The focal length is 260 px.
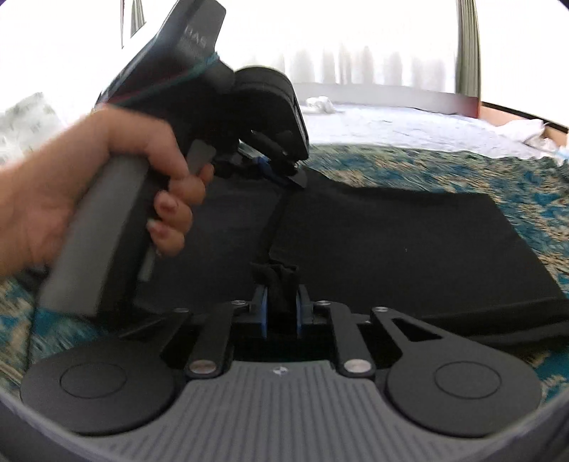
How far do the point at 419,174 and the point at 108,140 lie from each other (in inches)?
17.04

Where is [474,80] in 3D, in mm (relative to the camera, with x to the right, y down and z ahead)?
(1237, -940, 1158)

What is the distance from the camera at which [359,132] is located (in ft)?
2.361

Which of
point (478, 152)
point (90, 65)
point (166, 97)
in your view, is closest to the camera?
point (166, 97)

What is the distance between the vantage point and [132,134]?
102mm

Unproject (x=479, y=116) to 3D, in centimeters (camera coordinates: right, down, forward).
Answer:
(127.7, -71.1, 124.1)

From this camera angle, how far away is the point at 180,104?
118 millimetres

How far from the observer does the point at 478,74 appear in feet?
3.627

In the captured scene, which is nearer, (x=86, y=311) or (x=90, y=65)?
(x=86, y=311)

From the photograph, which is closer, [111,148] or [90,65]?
[111,148]

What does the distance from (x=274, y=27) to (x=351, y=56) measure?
20.20 inches

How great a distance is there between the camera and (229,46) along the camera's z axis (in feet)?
4.566

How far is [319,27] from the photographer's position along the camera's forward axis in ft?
4.150

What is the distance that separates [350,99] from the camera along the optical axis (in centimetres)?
147.0

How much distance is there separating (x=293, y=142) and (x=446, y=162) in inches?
17.81

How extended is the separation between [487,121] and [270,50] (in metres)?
1.415

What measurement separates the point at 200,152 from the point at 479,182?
45.0cm

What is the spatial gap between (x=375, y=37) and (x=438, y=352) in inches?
70.35

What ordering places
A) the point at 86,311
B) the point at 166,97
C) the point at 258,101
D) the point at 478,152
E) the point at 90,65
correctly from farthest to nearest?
1. the point at 90,65
2. the point at 478,152
3. the point at 258,101
4. the point at 166,97
5. the point at 86,311

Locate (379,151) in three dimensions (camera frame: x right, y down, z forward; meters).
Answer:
(0.207, -0.157, 0.514)

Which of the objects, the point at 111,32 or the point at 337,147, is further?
the point at 111,32

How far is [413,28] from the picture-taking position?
1.168m

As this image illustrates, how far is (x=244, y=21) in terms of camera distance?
4.246 feet
